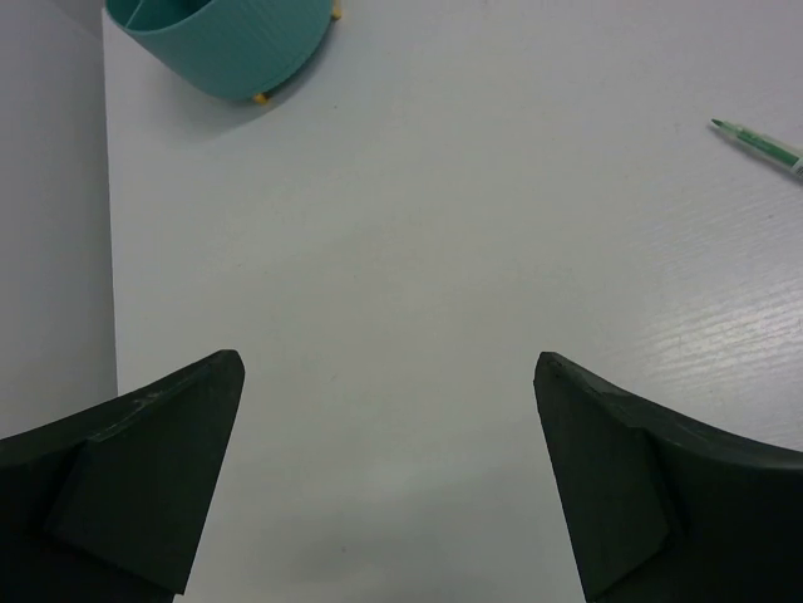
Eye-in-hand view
Query: Which direction and how far sideways to align the fingertips with the round teal pot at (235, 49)?
Result: 108 mm to the left
Query: Give me the side offset to the green pen, measured from the fingertips.
Result: 194 mm to the right
Query: How far past the fingertips, in the pointing direction, is the round teal pot?
Result: About 260 mm
Query: Measured only along the gripper's pointing direction, how far away from the fingertips is the green pen?
Result: About 130 mm
